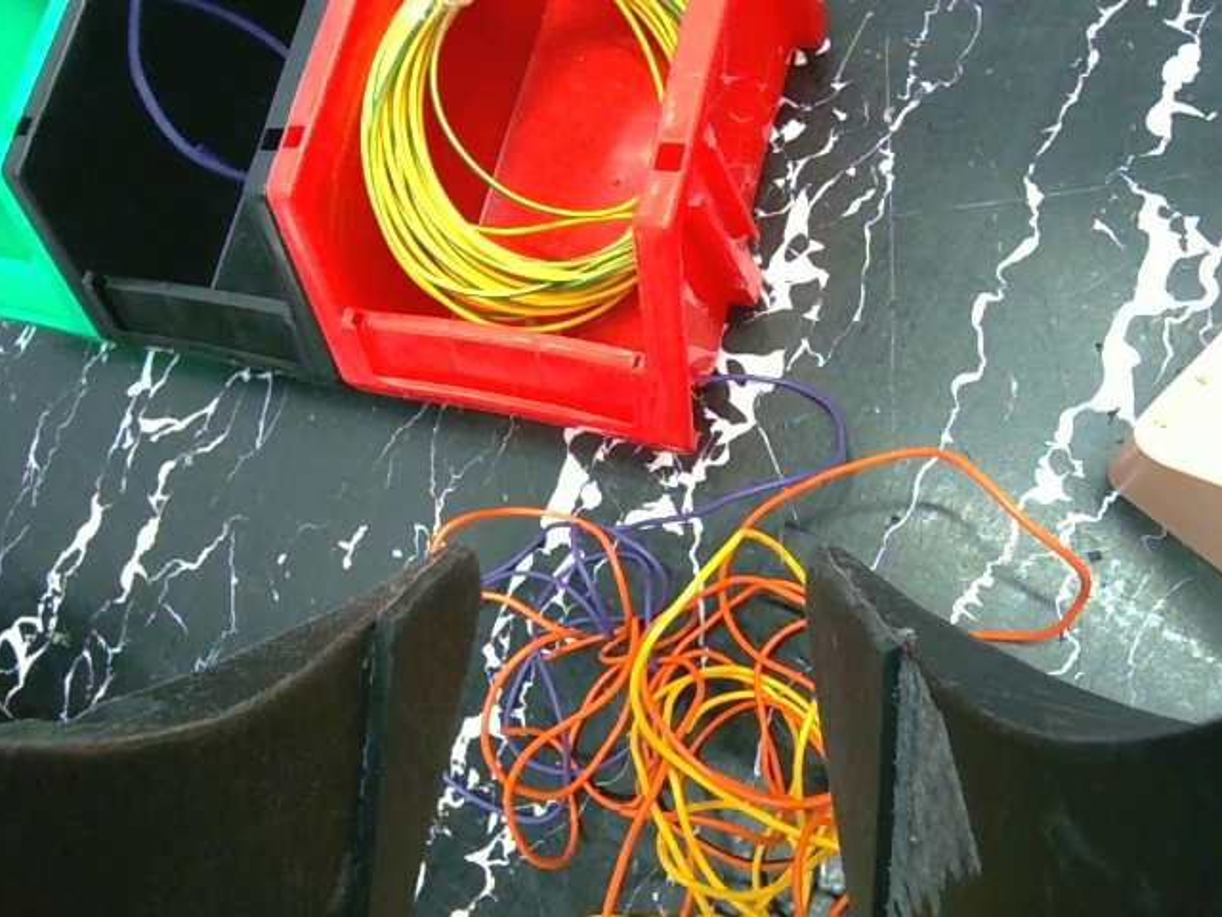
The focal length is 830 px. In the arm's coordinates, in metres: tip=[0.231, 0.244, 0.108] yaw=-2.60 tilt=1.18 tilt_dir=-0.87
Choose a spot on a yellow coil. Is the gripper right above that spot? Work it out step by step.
Yellow coil: pixel (442, 268)
Where the gripper would land: (768, 613)
Gap right in the image: about -0.081 m
Gap up in the image: about 0.099 m
Image right, in the arm's axes = (cos(yaw), sin(yaw)) = (cos(-2.60), sin(-2.60)) = (-0.857, -0.516)
Image up, in the arm's axes = (-sin(yaw), cos(yaw)) = (0.516, -0.857)
Move = gap right * image right + gap up * image up = -0.081 * (-0.857, -0.516) + 0.099 * (0.516, -0.857) = (0.121, -0.043) m
New position = tip + move = (0.231, 0.244) + (0.121, -0.043) = (0.352, 0.201) m
Length of the move = sqrt(0.121^2 + (-0.043)^2) = 0.128 m
Lined up (within 0.02 m)? 0.128 >= 0.02, so no
